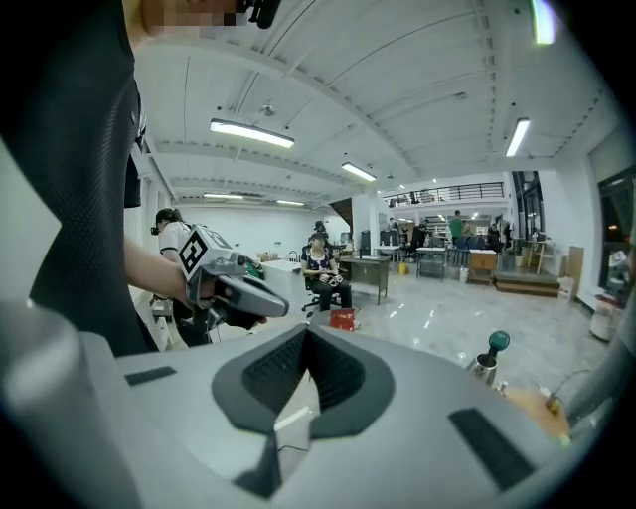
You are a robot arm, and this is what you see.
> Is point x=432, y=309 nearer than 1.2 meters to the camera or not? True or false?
false
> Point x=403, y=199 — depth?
I'd say 5.11 meters.
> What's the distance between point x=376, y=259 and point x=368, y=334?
Best guess: 1.17 meters.
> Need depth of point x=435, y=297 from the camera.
The camera is 2.20 meters from point x=435, y=297.
